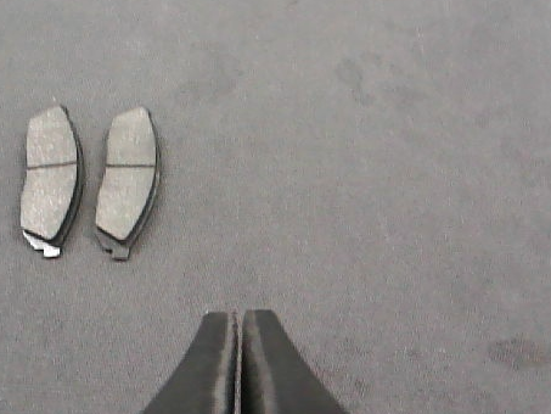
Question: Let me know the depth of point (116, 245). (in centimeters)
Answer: Approx. 38.0 cm.

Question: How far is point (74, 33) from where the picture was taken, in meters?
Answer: Approx. 0.460 m.

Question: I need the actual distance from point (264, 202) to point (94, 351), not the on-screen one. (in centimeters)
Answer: Approx. 14.4 cm.

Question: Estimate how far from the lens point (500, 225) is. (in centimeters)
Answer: Approx. 42.0 cm.

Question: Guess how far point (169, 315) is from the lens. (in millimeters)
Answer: Approx. 363 mm.

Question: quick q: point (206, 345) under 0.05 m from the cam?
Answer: No.

